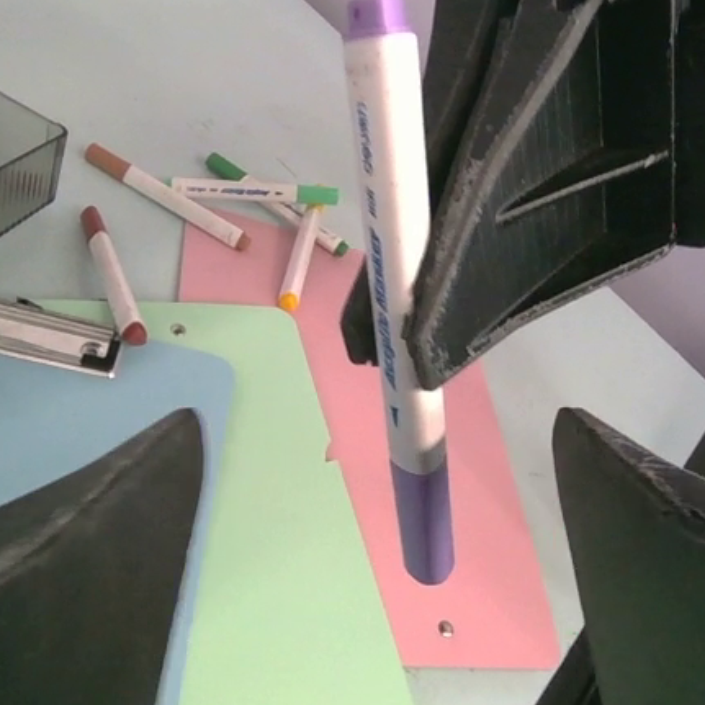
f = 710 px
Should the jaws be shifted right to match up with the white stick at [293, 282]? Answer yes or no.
no

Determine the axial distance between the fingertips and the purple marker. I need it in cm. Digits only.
3.4

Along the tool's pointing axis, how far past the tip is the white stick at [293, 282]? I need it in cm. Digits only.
24.2

